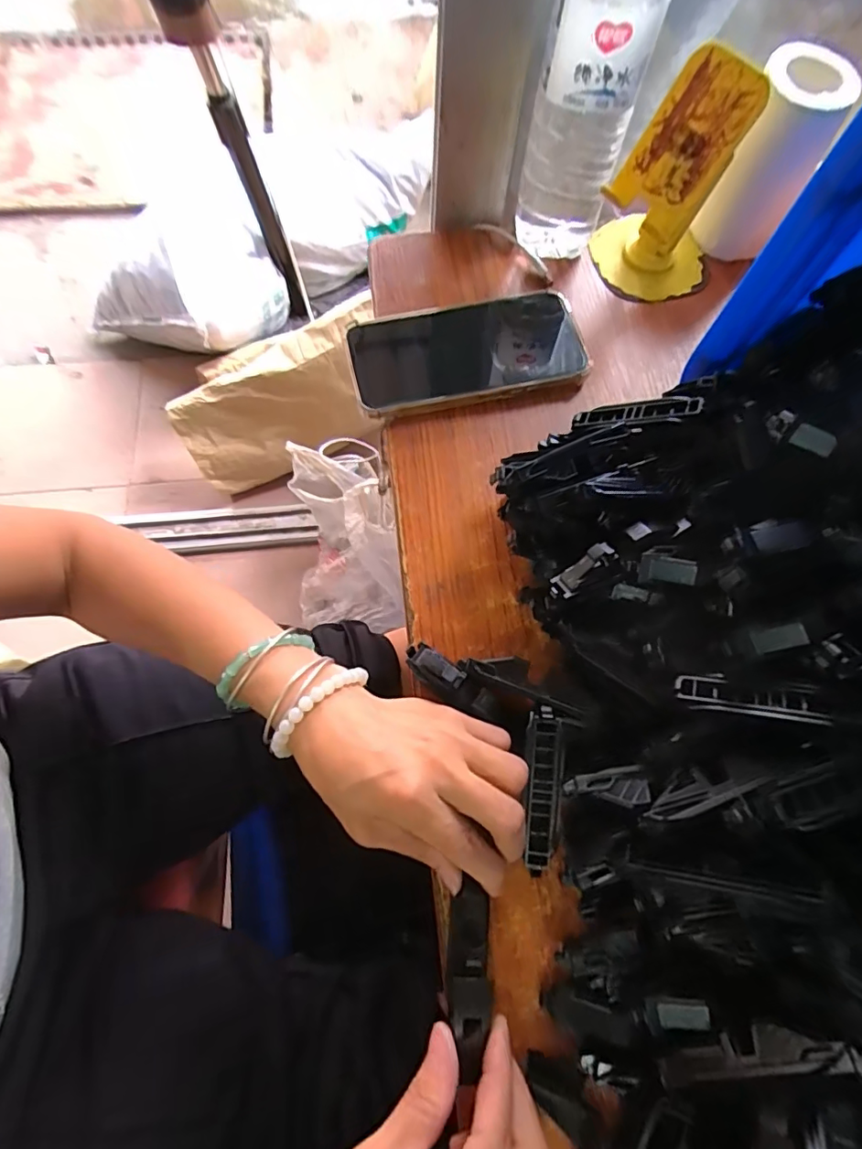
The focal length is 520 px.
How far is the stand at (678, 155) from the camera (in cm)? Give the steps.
Edge pixels: (722, 44), (629, 299)
Real span ≈ 19.3 cm
Span in pixels = √((722 − 629)² + (299 − 44)²) = 271 px
Depth = focal length × real span / span in pixels = 520 × 19.3 / 271 = 37.0 cm
